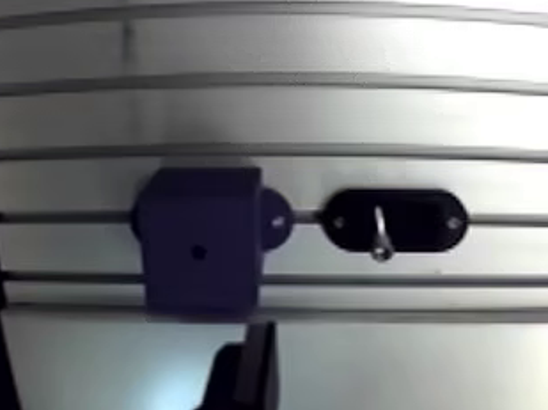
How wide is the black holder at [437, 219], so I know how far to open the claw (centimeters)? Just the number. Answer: 4.4
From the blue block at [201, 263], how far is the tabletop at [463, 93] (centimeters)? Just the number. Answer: 21.4
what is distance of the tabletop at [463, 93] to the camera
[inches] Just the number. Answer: 18.1
